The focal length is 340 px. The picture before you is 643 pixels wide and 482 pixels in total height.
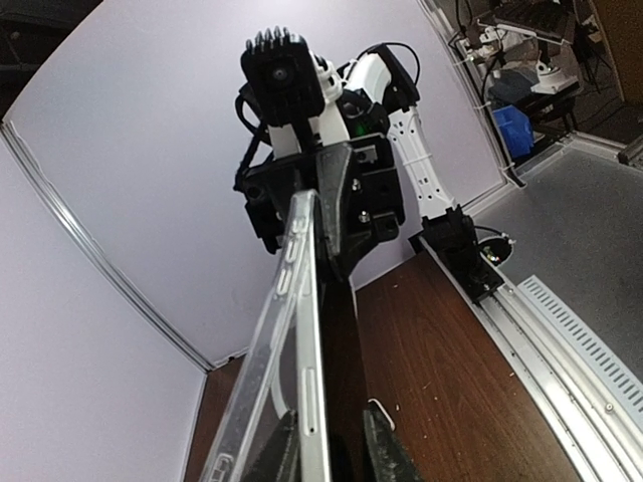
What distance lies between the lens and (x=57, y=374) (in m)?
0.509

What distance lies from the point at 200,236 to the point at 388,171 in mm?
690

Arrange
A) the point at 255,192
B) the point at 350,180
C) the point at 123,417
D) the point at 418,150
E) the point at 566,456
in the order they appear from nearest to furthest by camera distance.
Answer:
the point at 350,180, the point at 255,192, the point at 566,456, the point at 418,150, the point at 123,417

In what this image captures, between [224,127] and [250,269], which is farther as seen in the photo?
[250,269]

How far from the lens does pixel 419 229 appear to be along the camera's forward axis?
0.831 m

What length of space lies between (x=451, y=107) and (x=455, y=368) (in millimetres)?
560

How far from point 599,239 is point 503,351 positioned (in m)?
0.279

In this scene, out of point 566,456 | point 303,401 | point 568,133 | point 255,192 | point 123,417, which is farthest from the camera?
point 568,133

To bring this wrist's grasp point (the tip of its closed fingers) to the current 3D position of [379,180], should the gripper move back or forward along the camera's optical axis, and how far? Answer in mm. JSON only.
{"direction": "forward", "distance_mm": 113}

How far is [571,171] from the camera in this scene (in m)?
0.655

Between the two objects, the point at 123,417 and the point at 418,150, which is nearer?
the point at 418,150

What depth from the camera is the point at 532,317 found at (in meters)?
0.461

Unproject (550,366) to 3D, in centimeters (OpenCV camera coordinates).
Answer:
(30.4, 15.9, 38.4)

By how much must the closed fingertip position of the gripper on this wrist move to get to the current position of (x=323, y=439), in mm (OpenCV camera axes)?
(-3, -9, -22)

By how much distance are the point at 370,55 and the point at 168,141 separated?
0.497 metres

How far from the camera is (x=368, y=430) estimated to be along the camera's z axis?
0.262ft

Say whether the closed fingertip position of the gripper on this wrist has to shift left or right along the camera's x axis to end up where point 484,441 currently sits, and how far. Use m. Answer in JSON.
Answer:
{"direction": "right", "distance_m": 0.200}

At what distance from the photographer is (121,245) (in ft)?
2.600

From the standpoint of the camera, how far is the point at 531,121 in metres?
1.076

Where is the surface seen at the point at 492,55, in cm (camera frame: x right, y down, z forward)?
(37.5, -45.1, 63.2)

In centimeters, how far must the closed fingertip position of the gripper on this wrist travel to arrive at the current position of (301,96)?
15.6

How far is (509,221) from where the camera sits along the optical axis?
67.0 cm

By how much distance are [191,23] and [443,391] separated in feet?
2.816

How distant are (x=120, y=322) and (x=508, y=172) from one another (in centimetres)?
107.6

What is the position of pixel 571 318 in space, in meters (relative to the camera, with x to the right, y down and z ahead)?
(0.360, 0.101, 0.412)

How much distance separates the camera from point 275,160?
0.214 metres

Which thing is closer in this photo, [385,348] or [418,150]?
[418,150]
